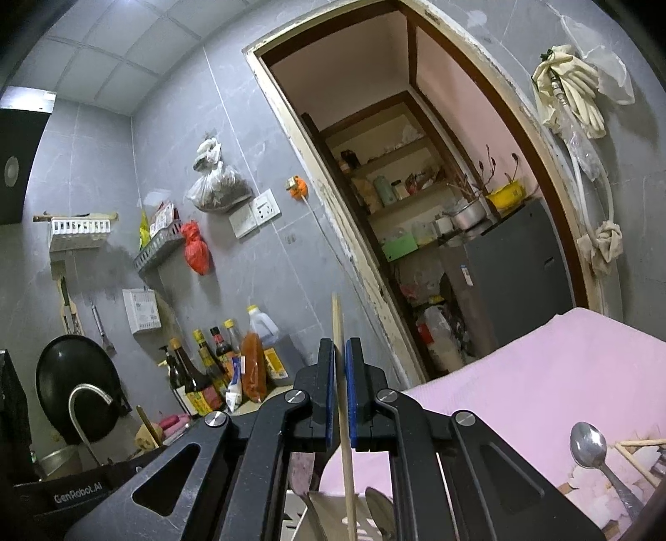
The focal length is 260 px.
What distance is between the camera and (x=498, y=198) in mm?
1019

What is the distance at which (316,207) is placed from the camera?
70.6 cm

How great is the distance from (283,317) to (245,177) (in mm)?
466

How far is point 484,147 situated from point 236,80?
1337mm

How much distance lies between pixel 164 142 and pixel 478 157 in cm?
176.4

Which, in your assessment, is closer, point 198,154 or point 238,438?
point 238,438

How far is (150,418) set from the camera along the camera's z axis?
1.933 feet

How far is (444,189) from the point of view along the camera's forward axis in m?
1.810

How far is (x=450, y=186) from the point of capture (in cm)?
176.5

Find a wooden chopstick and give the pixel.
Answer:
(339, 346)

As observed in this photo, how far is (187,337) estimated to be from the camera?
2.899 ft

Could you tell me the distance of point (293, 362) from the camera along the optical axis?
2.293 feet

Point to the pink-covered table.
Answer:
(541, 387)

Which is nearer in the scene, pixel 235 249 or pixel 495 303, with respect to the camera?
pixel 235 249

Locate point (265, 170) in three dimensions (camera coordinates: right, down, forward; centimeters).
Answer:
(-21.5, -34.1, 72.3)

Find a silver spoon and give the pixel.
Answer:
(591, 447)

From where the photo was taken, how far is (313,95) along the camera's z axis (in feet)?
5.763

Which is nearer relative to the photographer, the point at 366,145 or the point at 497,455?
the point at 497,455

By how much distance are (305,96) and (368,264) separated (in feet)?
6.047

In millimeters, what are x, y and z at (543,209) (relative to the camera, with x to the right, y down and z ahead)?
(954, -324, 846)
